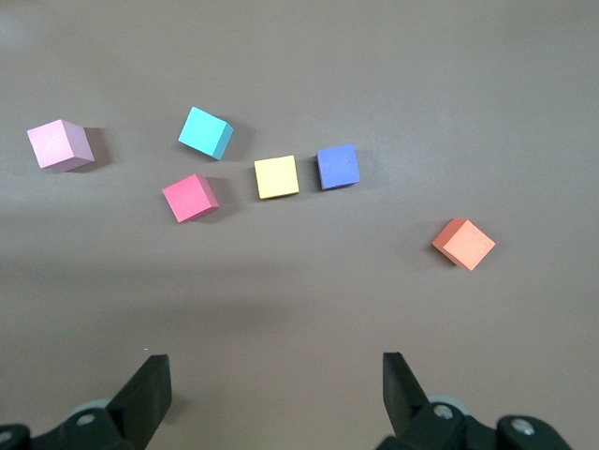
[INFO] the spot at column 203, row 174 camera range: 63cm
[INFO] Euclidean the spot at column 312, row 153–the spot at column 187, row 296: 34cm
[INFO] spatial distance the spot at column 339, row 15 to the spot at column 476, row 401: 72cm
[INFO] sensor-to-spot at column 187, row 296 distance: 65cm
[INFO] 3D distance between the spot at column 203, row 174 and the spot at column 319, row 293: 29cm
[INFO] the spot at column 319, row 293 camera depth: 64cm
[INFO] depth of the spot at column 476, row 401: 65cm
